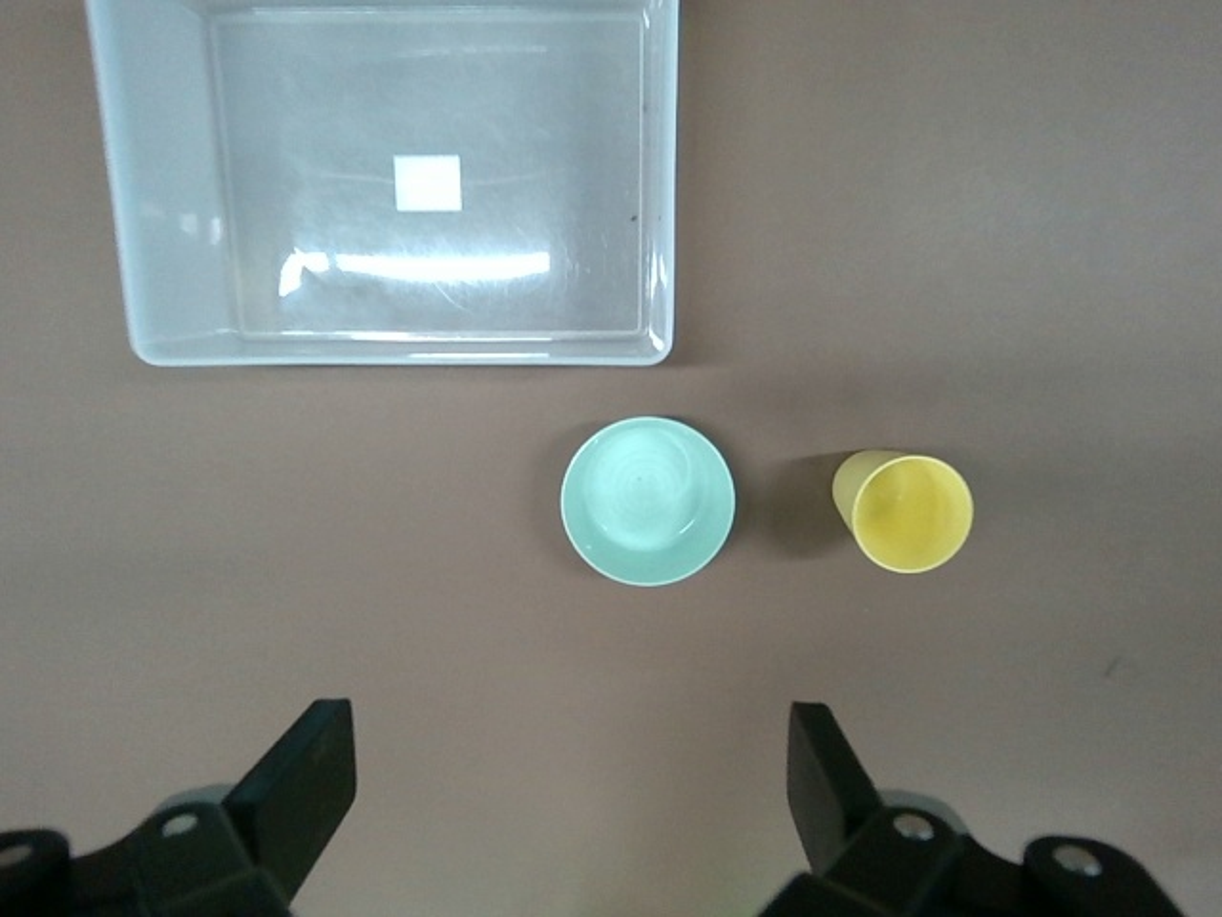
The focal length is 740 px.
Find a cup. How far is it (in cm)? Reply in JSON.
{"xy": [902, 501], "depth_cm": 53.1}
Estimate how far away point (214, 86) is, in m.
0.495
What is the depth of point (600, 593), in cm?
56.5
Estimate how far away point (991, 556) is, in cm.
55.8
